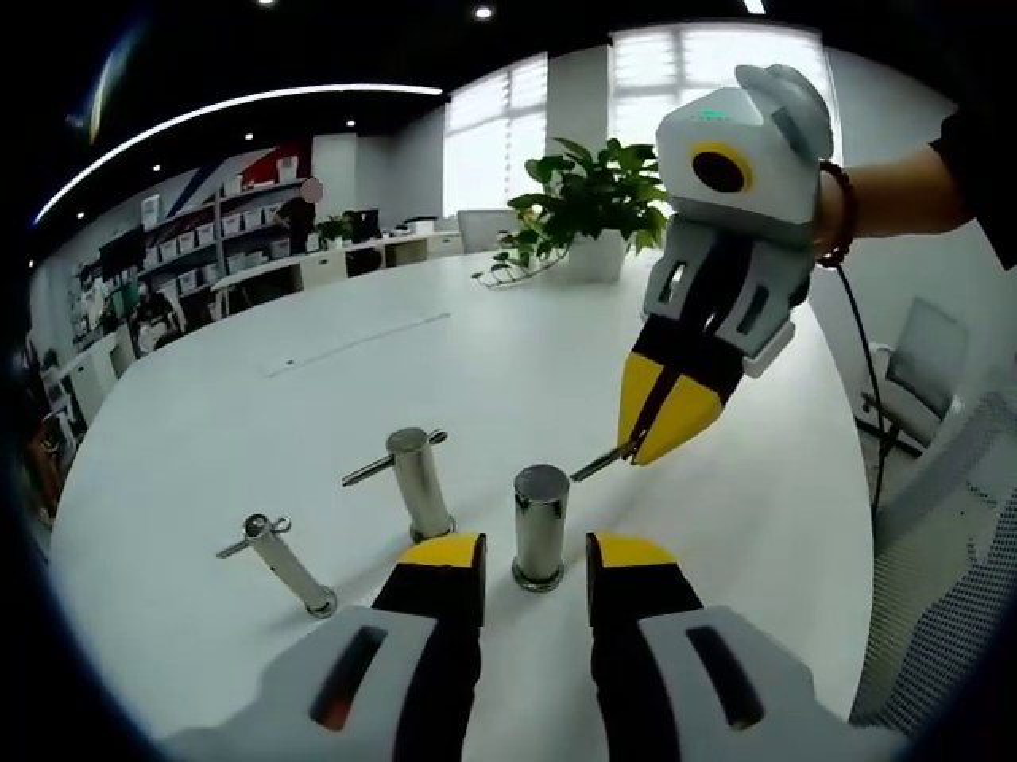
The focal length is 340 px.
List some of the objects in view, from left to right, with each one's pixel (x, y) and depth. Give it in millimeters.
1. green potted plant: [334, 227]; 2631 mm
2. black computer monitor: [366, 224]; 3056 mm
3. gray mesh chair: [480, 230]; 1582 mm
4. green potted plant: [590, 208]; 649 mm

